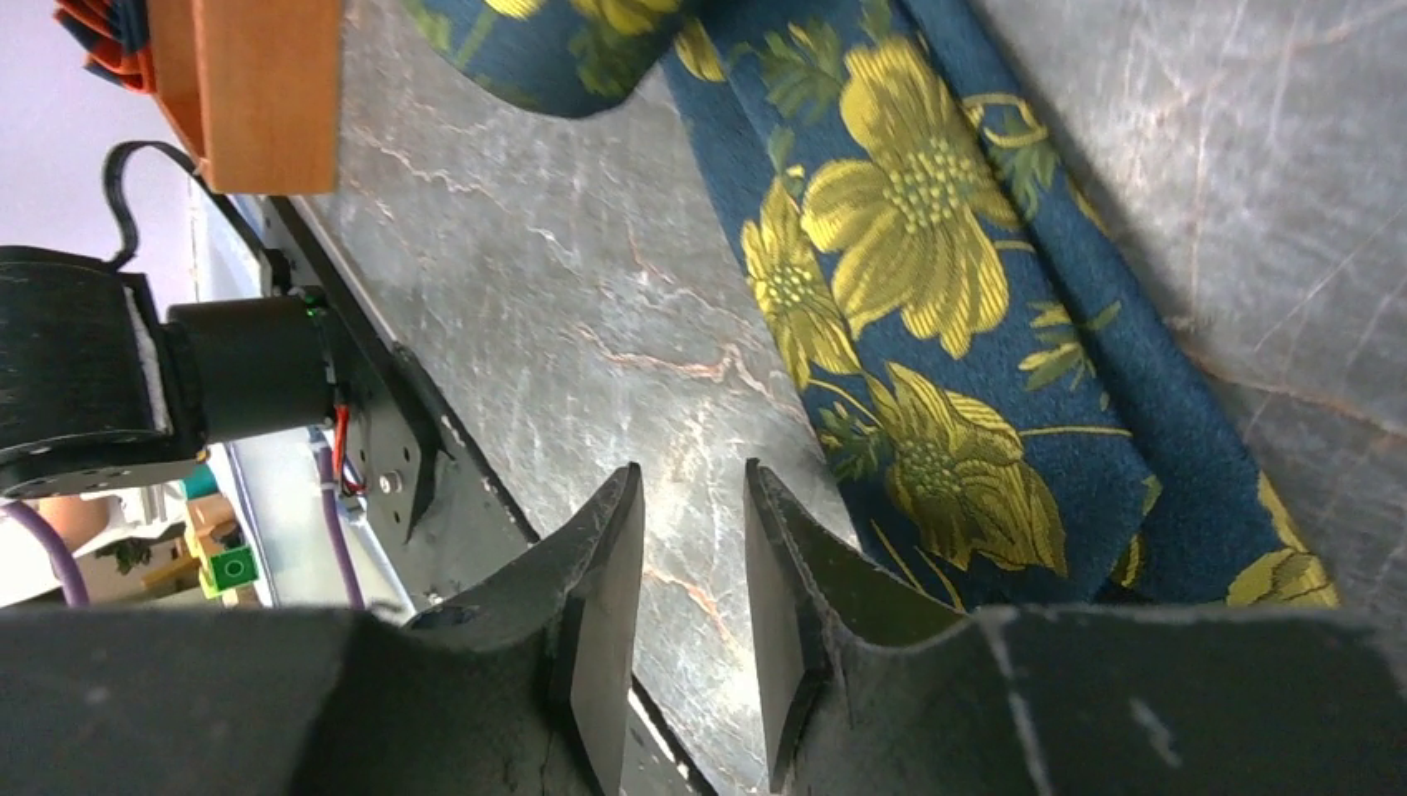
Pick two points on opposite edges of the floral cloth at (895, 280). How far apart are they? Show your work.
Actual span ≈ 5.9 cm
Edges: (788, 373), (1051, 147)
Span in pixels = sqrt((1051 - 788)^2 + (373 - 147)^2) = 347 px
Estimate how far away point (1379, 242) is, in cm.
8.3
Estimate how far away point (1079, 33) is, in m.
0.101
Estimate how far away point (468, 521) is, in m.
0.284
